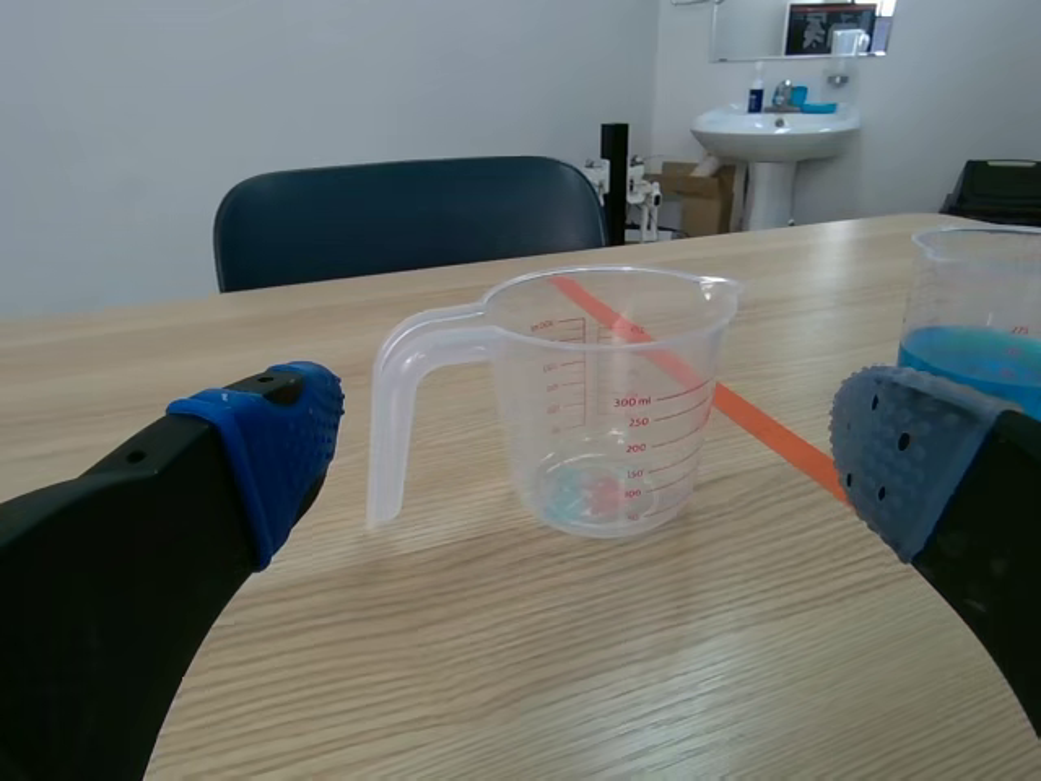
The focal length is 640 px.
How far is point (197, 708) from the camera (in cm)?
18.6
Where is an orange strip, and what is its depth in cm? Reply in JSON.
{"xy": [783, 440], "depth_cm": 31.5}
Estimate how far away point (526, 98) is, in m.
1.805
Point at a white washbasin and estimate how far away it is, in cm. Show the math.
Pixel: (736, 134)
Opposite edges: (693, 133), (853, 135)
Size in pixels = √((853 − 693)² + (135 − 133)²) = 160 px
Real size ≈ 53.1 cm
Distance = focal length × real size / size in pixels = 640 × 53.1 / 160 = 212.4 cm
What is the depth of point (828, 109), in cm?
226.8
